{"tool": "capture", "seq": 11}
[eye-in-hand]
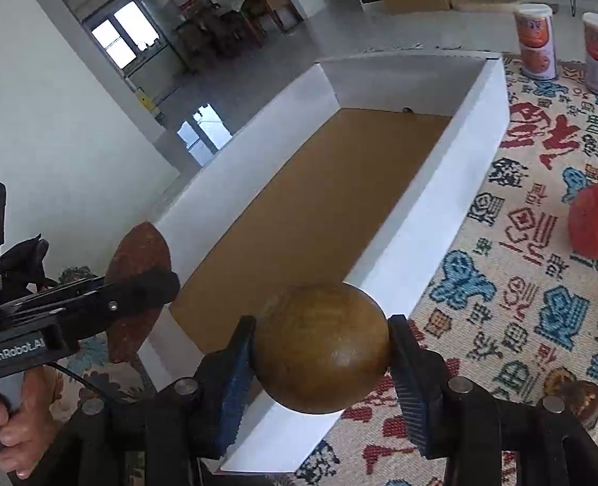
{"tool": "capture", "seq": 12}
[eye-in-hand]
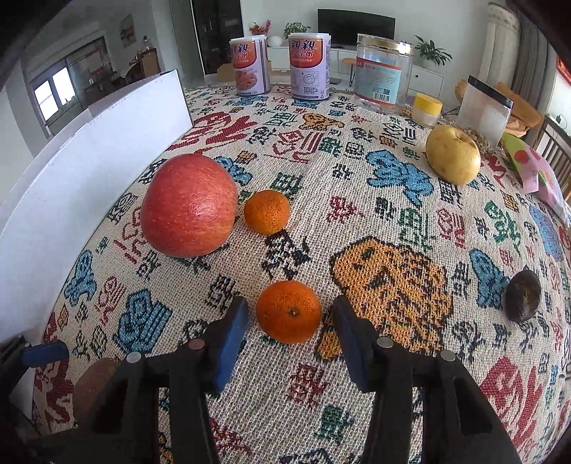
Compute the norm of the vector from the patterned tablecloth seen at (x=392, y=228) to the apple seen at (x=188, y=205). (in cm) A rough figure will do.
Close to 14 centimetres.
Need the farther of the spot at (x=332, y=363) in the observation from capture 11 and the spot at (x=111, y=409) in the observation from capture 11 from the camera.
I'd go with the spot at (x=332, y=363) in the observation from capture 11.
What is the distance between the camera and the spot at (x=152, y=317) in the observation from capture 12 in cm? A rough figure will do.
Looks like 12 centimetres.
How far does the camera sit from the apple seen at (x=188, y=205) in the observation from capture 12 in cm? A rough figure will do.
Roughly 10 centimetres.
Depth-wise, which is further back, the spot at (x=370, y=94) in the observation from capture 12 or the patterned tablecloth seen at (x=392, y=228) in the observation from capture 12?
Looks like the spot at (x=370, y=94) in the observation from capture 12.
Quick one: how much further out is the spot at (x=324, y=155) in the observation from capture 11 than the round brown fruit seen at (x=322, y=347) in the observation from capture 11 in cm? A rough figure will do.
Roughly 38 centimetres.
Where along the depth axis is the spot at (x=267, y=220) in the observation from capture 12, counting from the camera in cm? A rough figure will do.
The spot at (x=267, y=220) in the observation from capture 12 sits about 14 centimetres away.
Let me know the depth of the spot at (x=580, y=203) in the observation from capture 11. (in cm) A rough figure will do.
I'd estimate 19 centimetres.
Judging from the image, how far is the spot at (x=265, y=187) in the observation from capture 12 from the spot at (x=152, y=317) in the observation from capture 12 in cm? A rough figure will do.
Estimated: 13 centimetres.
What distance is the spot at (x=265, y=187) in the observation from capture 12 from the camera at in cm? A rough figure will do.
Looks like 18 centimetres.
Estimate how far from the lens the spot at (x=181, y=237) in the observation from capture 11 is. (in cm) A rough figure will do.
The camera is 43 centimetres from the spot at (x=181, y=237) in the observation from capture 11.
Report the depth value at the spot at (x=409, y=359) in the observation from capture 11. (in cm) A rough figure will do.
That's 8 centimetres.
